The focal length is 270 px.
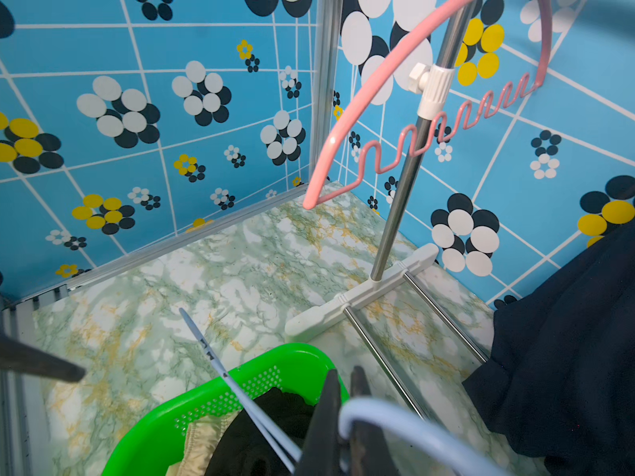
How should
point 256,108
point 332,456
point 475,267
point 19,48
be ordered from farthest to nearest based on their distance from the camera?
point 256,108 → point 475,267 → point 19,48 → point 332,456

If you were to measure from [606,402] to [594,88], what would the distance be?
1.172ft

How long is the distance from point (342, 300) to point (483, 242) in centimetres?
30.7

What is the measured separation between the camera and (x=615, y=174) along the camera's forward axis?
338 mm

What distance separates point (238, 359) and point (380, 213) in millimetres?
482

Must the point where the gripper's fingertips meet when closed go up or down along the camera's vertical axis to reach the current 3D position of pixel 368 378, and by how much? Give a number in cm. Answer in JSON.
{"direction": "down", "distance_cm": 18.1}

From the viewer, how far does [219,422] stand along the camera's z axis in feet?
1.167

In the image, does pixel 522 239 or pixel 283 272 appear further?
pixel 283 272

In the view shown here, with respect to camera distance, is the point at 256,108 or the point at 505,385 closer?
the point at 505,385

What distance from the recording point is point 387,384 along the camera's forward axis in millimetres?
462

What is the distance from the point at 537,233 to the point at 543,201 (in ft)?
0.180

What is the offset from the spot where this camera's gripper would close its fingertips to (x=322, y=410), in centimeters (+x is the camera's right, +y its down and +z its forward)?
(-0.5, -0.5, -2.3)

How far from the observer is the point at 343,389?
1.365 feet

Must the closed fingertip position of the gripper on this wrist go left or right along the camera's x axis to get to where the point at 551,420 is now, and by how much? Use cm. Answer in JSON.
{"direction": "right", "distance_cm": 28.6}

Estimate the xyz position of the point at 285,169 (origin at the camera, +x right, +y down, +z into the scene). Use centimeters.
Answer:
(-9.1, -19.1, 79.9)

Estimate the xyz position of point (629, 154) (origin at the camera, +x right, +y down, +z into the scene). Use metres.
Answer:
(0.410, -0.103, 0.322)

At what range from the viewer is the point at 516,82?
387 mm

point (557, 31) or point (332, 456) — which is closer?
point (332, 456)

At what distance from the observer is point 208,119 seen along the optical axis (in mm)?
583

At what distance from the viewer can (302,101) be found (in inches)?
27.54

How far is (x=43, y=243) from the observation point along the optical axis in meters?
0.528

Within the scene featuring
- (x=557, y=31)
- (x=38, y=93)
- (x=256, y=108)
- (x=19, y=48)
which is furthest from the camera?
(x=256, y=108)

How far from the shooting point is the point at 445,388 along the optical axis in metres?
0.463

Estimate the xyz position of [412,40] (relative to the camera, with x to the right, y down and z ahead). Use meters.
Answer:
(0.065, -0.126, 0.176)

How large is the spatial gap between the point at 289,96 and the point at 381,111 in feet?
0.775

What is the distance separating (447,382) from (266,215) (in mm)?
532

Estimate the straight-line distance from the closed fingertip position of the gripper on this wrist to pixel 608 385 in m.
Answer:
0.346
